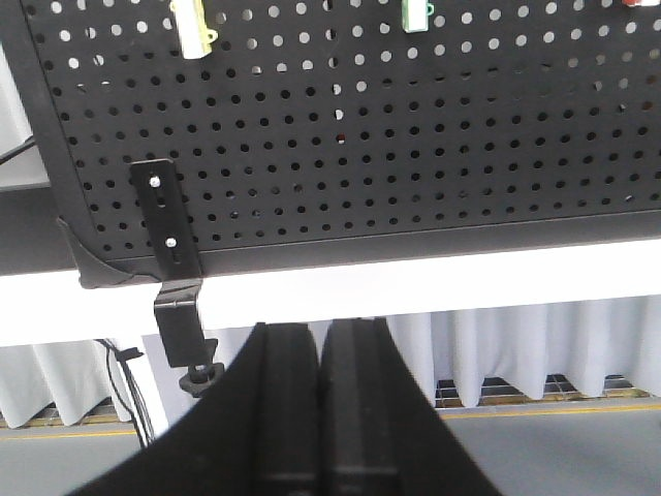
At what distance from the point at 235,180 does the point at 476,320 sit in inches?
40.02

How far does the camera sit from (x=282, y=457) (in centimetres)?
7.3

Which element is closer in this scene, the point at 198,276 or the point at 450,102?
the point at 450,102

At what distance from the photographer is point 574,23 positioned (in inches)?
12.01

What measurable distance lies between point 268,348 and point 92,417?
1548 millimetres

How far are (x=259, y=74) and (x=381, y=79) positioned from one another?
0.076m

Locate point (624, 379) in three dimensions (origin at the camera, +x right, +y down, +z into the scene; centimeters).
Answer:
(81.0, 40.6, 136.7)

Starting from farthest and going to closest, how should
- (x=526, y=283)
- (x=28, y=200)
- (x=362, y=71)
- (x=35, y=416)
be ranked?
1. (x=35, y=416)
2. (x=28, y=200)
3. (x=526, y=283)
4. (x=362, y=71)

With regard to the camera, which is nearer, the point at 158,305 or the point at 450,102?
the point at 450,102

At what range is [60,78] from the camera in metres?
0.324

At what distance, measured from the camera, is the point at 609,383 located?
1.359 metres

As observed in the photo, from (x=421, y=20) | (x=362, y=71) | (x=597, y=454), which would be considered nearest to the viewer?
(x=421, y=20)

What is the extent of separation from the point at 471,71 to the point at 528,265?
0.470ft

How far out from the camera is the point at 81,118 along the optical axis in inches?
13.22

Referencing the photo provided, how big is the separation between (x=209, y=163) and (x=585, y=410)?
4.338ft

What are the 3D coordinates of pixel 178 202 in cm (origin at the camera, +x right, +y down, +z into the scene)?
(-9.8, -1.7, 35.8)

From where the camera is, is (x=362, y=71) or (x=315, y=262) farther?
(x=315, y=262)

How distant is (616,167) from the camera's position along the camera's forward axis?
343mm

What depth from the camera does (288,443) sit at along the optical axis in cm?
7.5

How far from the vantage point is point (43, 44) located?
31.6cm

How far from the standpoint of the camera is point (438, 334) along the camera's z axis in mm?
1293

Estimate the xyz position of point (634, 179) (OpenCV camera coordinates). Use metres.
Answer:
(0.214, -0.032, 0.349)

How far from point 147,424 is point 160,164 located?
0.549m
